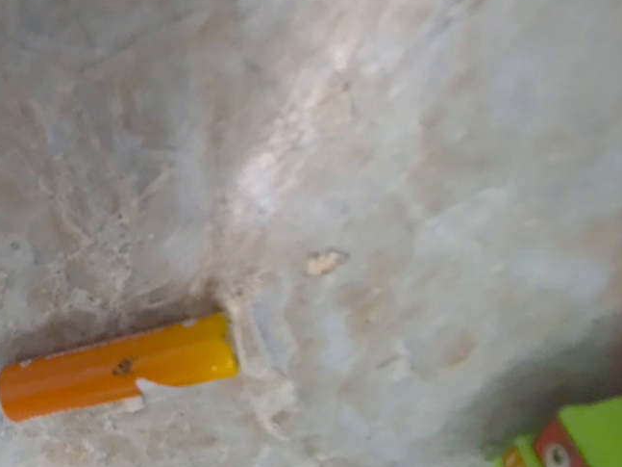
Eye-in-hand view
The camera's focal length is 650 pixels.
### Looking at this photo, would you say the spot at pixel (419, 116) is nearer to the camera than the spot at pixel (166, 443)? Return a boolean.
true

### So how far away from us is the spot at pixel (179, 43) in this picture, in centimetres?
about 8.5 cm

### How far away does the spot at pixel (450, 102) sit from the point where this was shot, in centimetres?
about 9.9 cm

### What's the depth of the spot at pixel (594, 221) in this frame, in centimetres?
about 11.7 cm

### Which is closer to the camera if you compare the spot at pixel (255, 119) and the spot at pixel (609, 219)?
the spot at pixel (255, 119)

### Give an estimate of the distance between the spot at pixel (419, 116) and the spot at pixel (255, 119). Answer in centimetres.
about 2.1 cm

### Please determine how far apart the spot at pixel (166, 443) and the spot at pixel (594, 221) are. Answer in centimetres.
about 8.0 cm

